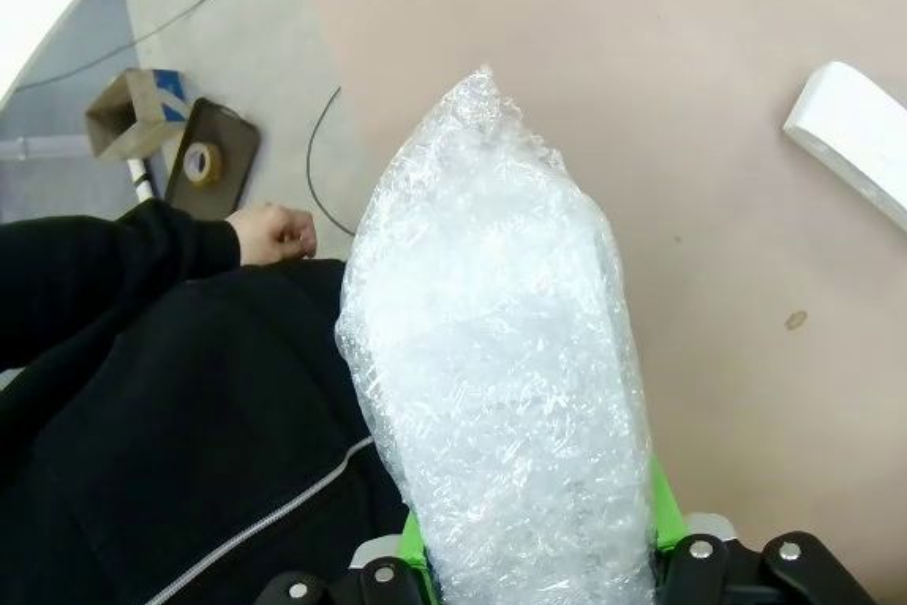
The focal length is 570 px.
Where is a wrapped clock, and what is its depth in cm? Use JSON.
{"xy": [498, 417], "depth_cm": 10.4}
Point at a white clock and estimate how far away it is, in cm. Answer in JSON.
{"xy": [888, 157], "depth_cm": 25.1}
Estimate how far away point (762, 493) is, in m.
0.390
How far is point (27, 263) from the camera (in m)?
0.314
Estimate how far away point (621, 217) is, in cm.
36.6
